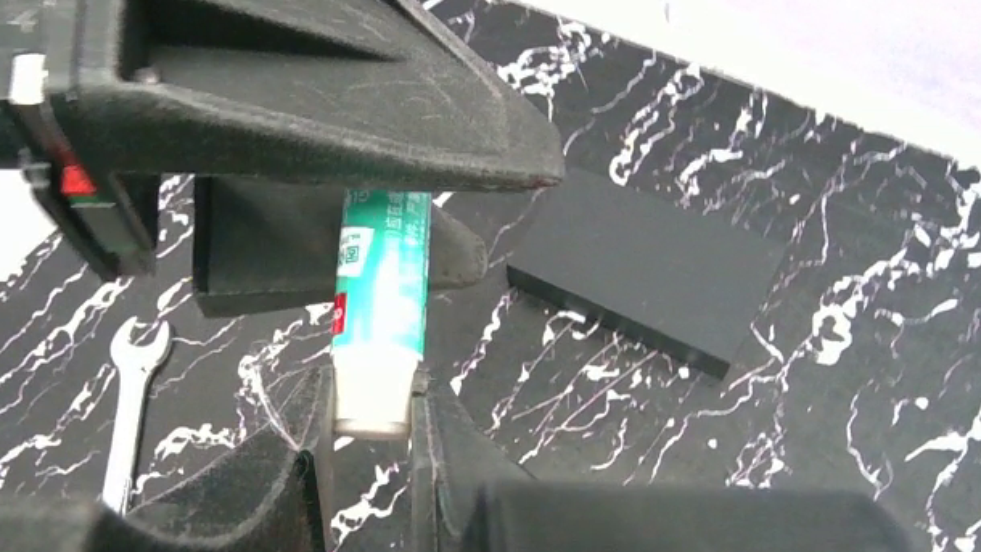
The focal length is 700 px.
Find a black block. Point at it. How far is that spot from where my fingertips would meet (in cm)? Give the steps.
Where the fingertips would meet: at (375, 383), depth ≈ 14.9 cm
Black block: at (645, 264), depth ≈ 46.8 cm
Forward = object depth − fingertip depth = 46.8 − 14.9 = 31.9 cm
Right of the fingertips ≈ 16.4 cm
Down from the fingertips ≈ -4.1 cm
Total distance = √(forward² + right² + down²) = √(31.9² + 16.4² + (-4.1)²) = 36.1 cm
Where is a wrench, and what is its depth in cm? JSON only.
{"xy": [139, 361], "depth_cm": 52.1}
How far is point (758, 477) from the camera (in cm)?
41.0
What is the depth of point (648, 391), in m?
0.449
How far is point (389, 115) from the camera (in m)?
0.124
